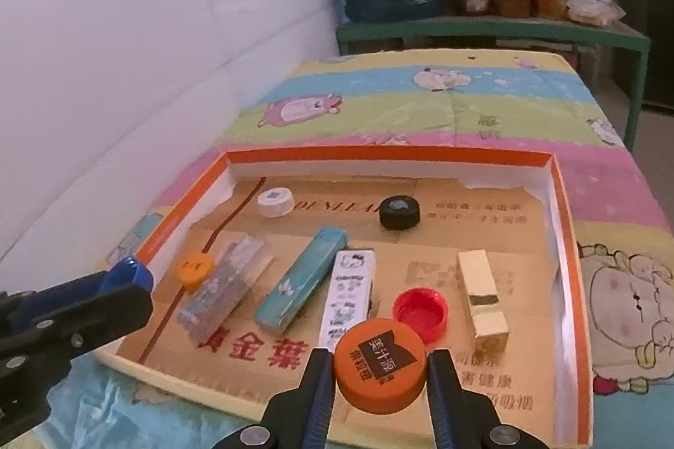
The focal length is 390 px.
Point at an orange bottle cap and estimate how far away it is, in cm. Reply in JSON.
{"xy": [378, 358], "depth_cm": 11.7}
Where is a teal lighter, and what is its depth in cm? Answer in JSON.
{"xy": [314, 263], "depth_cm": 24.5}
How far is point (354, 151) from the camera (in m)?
0.321
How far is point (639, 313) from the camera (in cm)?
20.4
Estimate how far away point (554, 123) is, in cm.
38.9
